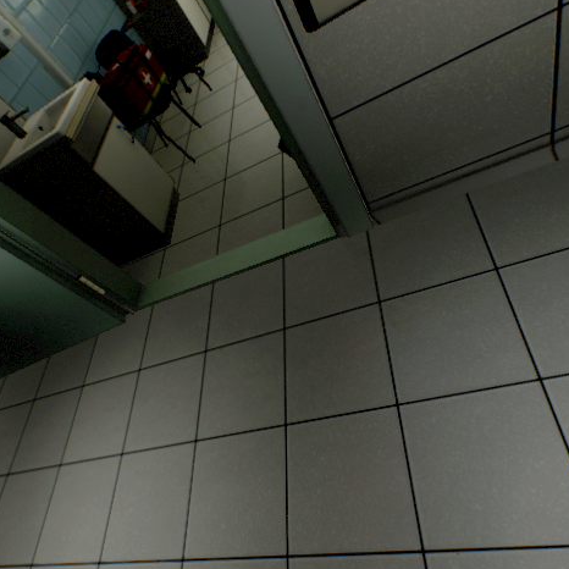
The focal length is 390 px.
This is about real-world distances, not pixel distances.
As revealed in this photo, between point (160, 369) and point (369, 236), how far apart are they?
1412mm

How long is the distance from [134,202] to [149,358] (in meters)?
1.08

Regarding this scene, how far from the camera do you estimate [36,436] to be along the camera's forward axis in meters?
2.49

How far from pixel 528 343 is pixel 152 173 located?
266 centimetres

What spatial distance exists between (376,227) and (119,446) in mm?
1838

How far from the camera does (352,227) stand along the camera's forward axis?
2086 millimetres

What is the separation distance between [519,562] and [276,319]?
1382 mm

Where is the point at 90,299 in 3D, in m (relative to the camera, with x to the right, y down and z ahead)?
(-1.22, 0.11, 2.47)

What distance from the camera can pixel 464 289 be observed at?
65.1 inches

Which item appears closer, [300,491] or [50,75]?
[300,491]

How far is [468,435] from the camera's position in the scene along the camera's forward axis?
1335mm

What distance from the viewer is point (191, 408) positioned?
2.00m

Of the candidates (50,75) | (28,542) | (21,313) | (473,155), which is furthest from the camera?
(50,75)

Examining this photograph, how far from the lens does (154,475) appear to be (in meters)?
1.87

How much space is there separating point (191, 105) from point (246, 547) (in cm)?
409

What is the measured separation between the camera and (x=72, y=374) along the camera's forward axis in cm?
267

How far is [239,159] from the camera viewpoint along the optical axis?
3.17 metres

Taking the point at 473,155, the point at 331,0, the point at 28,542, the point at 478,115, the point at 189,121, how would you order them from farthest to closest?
1. the point at 189,121
2. the point at 28,542
3. the point at 473,155
4. the point at 478,115
5. the point at 331,0

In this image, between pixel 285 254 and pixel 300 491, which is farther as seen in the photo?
pixel 285 254

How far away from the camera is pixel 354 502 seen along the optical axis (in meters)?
1.38

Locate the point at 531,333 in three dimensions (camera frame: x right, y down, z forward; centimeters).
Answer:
(92, 19, 143)

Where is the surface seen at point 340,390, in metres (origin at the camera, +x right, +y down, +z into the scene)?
(0.24, 0.47, 1.66)

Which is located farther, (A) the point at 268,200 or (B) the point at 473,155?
(A) the point at 268,200
